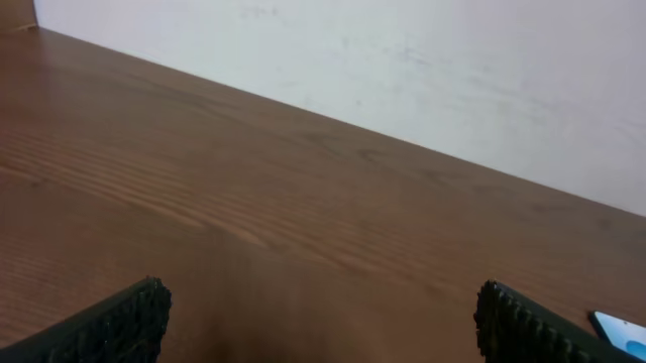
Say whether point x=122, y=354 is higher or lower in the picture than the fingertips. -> lower
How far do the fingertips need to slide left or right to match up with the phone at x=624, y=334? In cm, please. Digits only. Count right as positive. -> 31.5
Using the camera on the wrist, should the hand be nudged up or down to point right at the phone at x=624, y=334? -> down
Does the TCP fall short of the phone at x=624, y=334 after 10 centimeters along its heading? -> yes
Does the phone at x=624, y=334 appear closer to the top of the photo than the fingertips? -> no
